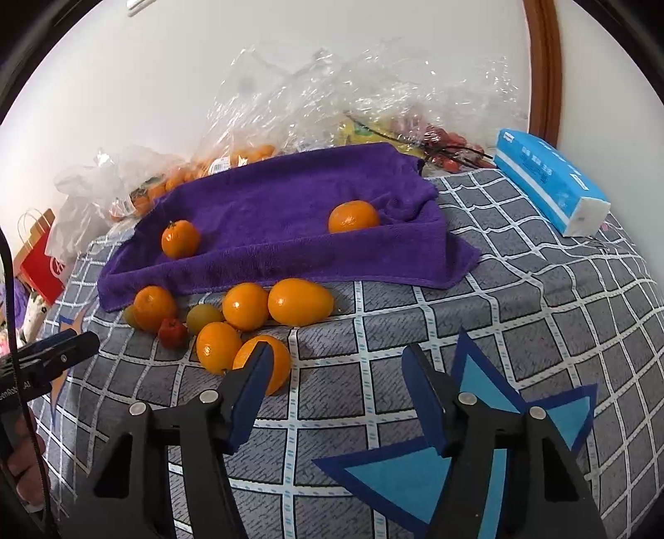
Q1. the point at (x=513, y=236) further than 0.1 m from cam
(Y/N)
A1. Y.

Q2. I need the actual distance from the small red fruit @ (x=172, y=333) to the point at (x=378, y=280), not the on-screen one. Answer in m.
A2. 0.159 m.

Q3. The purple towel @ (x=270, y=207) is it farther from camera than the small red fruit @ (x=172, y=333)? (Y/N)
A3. Y.

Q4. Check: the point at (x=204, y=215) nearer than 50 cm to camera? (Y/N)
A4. Y.

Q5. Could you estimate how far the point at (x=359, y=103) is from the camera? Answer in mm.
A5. 311 mm.

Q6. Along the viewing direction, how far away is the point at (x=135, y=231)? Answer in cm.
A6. 22.8 cm.

